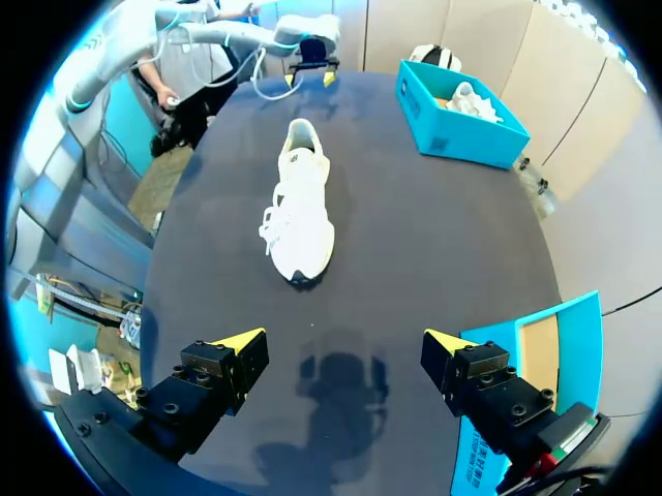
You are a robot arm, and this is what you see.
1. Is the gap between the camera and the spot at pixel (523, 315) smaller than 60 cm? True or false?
true
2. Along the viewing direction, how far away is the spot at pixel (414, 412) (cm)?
26.6 cm
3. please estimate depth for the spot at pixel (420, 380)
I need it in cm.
28.7 cm
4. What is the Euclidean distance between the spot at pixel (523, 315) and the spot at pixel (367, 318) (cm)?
33.2 cm
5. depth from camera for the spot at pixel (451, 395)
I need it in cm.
7.4 cm
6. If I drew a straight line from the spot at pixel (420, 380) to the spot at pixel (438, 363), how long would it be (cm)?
25.2 cm
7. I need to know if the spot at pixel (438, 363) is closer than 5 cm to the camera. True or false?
false
